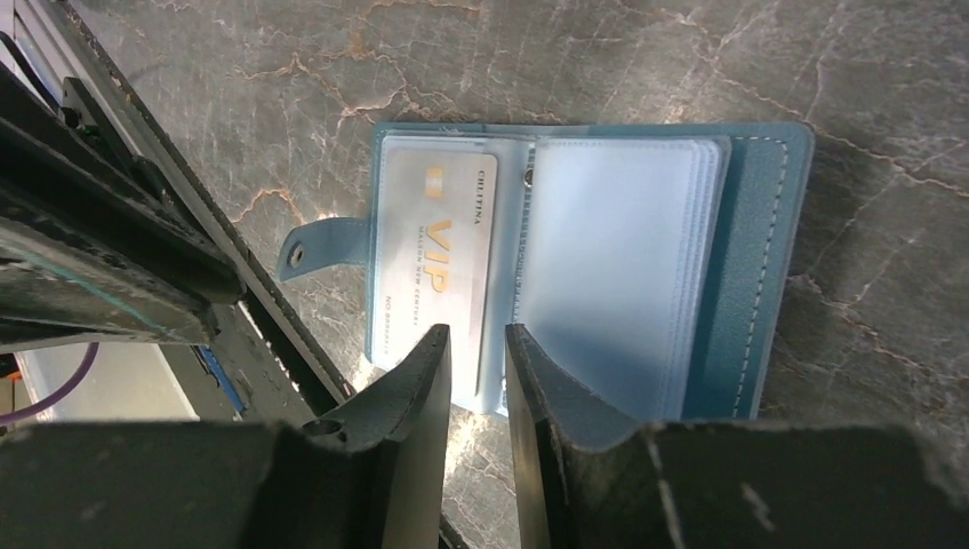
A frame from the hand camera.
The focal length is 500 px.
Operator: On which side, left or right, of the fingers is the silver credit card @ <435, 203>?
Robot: left
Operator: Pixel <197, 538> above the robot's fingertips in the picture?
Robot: no
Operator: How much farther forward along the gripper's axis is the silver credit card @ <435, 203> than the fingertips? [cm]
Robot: 5.2 cm
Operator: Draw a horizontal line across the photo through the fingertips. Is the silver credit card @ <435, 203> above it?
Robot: yes
